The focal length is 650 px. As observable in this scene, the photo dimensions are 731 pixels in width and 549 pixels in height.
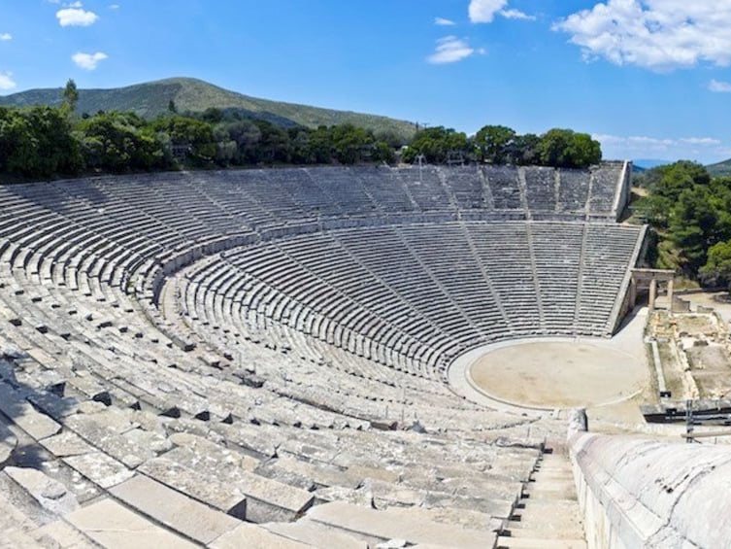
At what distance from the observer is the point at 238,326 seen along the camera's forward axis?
1876 centimetres

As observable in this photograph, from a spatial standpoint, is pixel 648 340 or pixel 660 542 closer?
pixel 660 542

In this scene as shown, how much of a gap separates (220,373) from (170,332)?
3.57 meters

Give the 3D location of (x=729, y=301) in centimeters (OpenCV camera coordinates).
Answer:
(1777, 132, 3208)

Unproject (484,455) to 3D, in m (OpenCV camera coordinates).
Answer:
(1.45, 2.20, 7.95)

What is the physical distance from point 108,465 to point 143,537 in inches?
49.2

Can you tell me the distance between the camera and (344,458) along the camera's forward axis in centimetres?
647

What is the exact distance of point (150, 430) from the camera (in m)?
5.46

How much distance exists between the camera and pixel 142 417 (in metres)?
6.14

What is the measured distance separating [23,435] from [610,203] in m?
38.1

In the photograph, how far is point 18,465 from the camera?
4.40 meters

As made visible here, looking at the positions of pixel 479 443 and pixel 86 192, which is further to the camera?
pixel 86 192

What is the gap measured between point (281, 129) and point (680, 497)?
42721 mm

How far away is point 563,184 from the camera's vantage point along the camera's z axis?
1617 inches

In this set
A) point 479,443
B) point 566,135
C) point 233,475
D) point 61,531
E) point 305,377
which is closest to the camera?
point 61,531

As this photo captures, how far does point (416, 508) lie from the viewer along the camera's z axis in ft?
14.5

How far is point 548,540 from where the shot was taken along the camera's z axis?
12.9 feet

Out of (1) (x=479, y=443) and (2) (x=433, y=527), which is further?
(1) (x=479, y=443)

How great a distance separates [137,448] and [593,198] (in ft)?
125

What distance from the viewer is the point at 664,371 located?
22588mm

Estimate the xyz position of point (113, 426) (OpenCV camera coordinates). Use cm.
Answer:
(-210, 126, 537)

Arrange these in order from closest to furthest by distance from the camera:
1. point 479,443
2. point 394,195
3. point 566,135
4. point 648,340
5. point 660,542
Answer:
point 660,542
point 479,443
point 648,340
point 394,195
point 566,135

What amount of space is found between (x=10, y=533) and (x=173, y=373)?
23.2 feet
